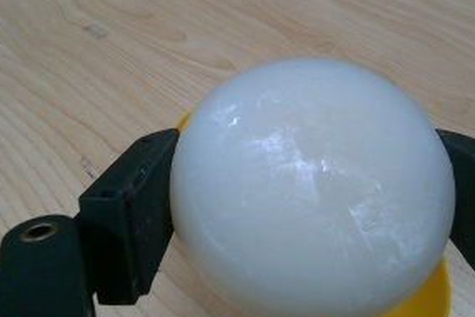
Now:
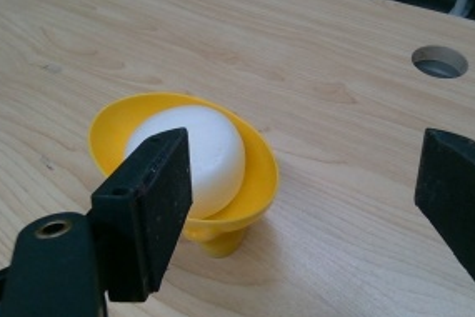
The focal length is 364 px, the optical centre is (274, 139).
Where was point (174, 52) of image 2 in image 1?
[248, 26]
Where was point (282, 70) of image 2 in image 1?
[391, 70]
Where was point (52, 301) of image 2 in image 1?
on the gripper
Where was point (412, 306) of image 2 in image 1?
out of view
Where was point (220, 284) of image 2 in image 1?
out of view
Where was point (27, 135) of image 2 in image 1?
[64, 124]
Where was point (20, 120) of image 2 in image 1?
[56, 101]
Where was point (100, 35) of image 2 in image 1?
out of view
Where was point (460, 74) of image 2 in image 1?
out of view
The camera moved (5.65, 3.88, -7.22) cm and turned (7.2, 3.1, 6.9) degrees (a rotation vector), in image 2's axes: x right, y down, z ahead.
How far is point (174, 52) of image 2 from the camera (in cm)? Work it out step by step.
In image 1: (248, 26)
Lens distortion: small
With the camera's turn undone = (248, 26) rotated by (-7.2, -3.1, -6.9) degrees = (219, 79)
Disparity in x = 219 − 174 = 45 px
Pixels from centre = 219 − 274 = -55 px
Depth = (focal length × move right − pixels from centre × move ahead) ÷ disparity = (364 × 5.65 − (-55) × (-7.22)) ÷ 45 = (2056.6 − 397.1) ÷ 45 = 1659.5 ÷ 45 = 36.9 cm
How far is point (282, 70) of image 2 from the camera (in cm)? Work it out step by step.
In image 1: (391, 70)
Lens distortion: small
With the camera's turn undone = (391, 70) rotated by (-7.2, -3.1, -6.9) degrees = (362, 105)
Disparity in x = 362 − 282 = 80 px
Pixels from centre = 362 − 274 = 88 px
Depth = (focal length × move right − pixels from centre × move ahead) ÷ disparity = (364 × 5.65 − 88 × (-7.22)) ÷ 80 = (2056.6 − (-635.36)) ÷ 80 = 2691.96 ÷ 80 = 33.6 cm
